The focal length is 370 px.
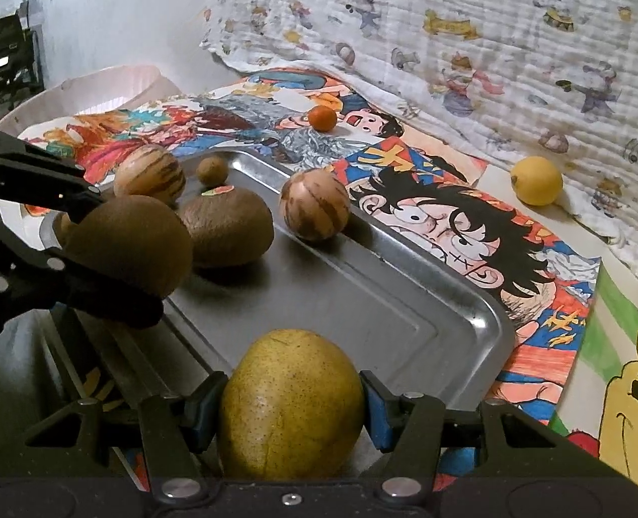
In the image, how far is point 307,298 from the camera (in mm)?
226

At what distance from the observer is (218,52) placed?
700 millimetres

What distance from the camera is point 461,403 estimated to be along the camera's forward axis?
6.44 inches

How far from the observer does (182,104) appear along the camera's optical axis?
16.70 inches

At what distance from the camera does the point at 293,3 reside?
0.514 metres

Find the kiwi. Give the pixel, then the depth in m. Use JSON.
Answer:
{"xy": [137, 244], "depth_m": 0.143}

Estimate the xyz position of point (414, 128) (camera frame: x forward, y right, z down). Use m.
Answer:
(0.464, 0.126, -0.171)

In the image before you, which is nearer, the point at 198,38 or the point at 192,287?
the point at 192,287

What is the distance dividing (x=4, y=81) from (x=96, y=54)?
237.5cm

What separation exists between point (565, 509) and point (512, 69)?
0.443 meters

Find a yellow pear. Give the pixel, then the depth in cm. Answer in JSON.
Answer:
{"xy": [291, 405], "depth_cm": 10.4}

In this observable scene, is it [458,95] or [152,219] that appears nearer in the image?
[152,219]

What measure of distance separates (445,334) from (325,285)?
80 millimetres

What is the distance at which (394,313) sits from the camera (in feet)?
0.737

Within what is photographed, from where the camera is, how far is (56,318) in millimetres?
182

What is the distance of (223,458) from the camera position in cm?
10.1

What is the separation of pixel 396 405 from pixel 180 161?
29.2 centimetres

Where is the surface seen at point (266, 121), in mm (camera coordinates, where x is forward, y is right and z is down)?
(433, -61, -168)

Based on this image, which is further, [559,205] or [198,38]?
[198,38]
